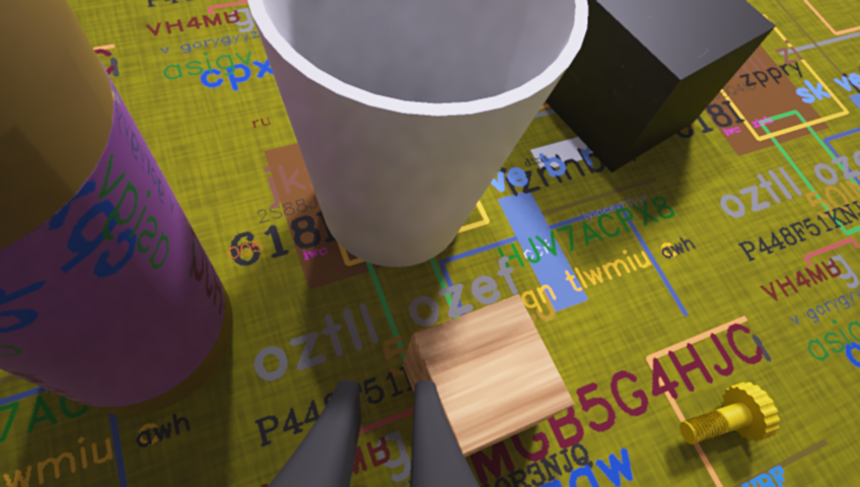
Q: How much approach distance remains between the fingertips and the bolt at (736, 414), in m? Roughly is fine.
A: 0.03 meters
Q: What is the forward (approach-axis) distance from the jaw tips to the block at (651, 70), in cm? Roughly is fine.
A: 9 centimeters
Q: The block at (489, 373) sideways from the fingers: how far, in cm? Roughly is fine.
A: 3 centimeters to the right
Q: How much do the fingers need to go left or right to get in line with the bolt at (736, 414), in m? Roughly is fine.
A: 0.12 meters to the right
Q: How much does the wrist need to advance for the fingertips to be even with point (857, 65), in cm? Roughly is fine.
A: 20 centimeters
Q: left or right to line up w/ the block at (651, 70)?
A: right
